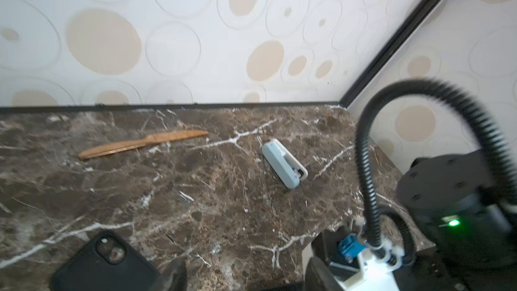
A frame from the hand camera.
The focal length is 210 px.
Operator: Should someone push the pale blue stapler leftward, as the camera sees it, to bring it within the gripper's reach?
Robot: yes
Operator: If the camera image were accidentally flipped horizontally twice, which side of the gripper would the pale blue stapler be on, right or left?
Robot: right
